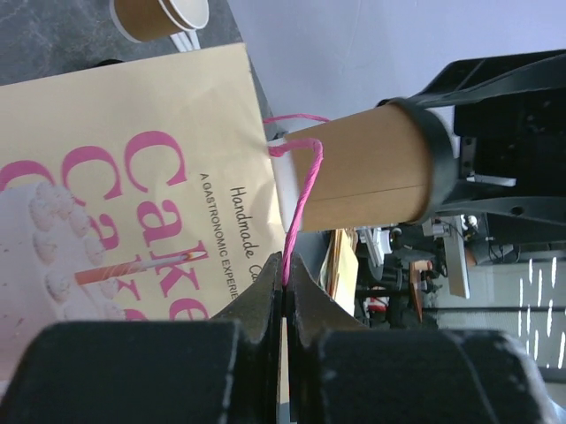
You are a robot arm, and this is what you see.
1. The spot at pixel (103,359) — depth?
Around 3.1 centimetres.
2. Distance of the spot at pixel (239,314) from camera < 4 centimetres? (Y/N)
N.
3. What's nearer the camera in this picture, the spot at pixel (422,297) or the spot at pixel (468,148)?
The spot at pixel (468,148).
